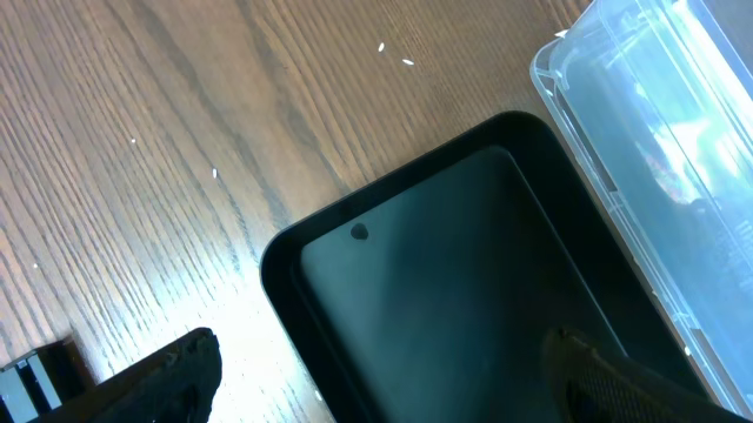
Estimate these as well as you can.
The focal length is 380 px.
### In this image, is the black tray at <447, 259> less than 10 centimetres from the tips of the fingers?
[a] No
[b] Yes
[a] No

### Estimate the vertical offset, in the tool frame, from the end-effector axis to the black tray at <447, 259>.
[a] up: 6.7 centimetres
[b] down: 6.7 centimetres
[b] down: 6.7 centimetres

